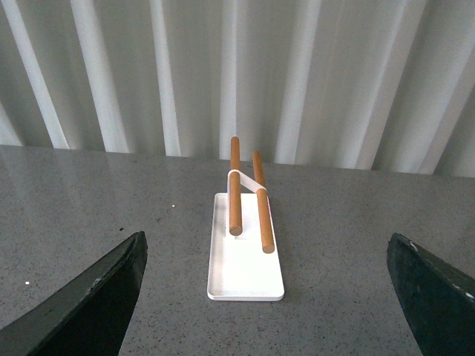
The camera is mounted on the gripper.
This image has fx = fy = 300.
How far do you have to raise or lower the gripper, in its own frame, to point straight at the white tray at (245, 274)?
down by 0.267 m
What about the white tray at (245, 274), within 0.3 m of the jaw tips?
no
